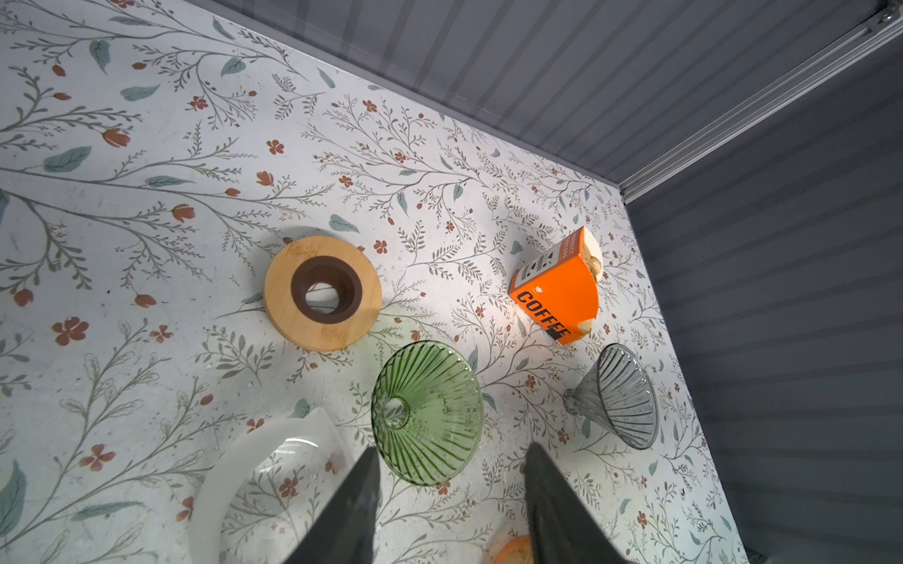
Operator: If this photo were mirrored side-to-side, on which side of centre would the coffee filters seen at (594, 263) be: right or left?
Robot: Left
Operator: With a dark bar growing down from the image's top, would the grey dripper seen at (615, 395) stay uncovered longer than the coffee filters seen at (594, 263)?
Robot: Yes
